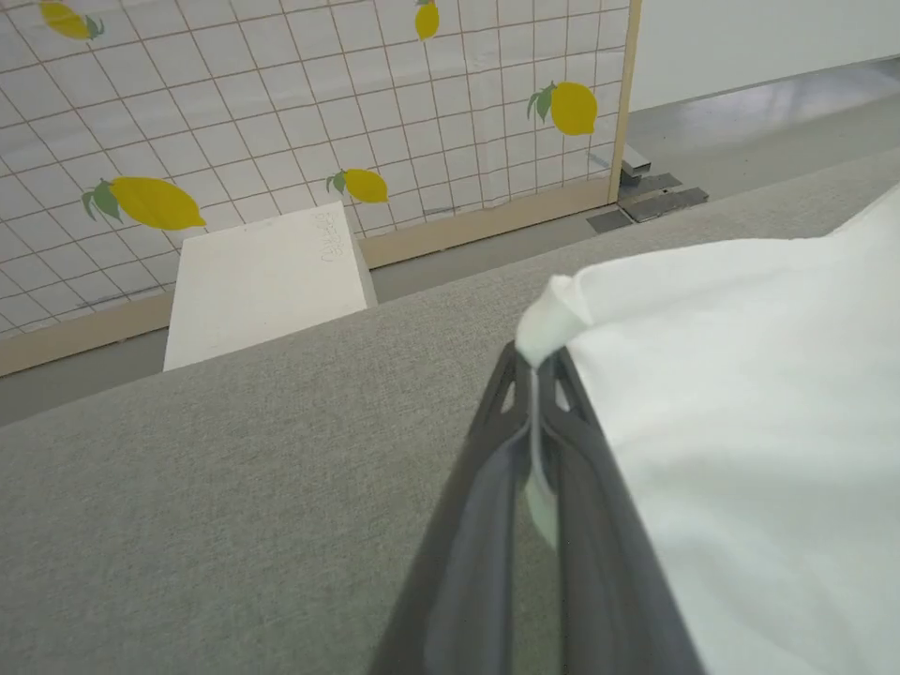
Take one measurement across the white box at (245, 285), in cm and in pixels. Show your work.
Real size ~ 23.5 cm
Opposite edges: (172, 306), (362, 252)
Size in the image = sqrt((362 - 172)**2 + (306 - 252)**2) = 198 px
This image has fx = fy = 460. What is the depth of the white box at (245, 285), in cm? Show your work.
Distance from the camera = focal length * real size / size in the image = 460 * 23.5 / 198 = 54.6 cm
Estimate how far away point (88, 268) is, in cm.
60.3
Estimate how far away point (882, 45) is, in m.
1.077
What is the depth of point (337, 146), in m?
0.620
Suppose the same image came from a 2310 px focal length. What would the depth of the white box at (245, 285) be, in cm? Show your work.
Distance from the camera = focal length * real size / size in the image = 2310 * 23.5 / 198 = 274.2 cm
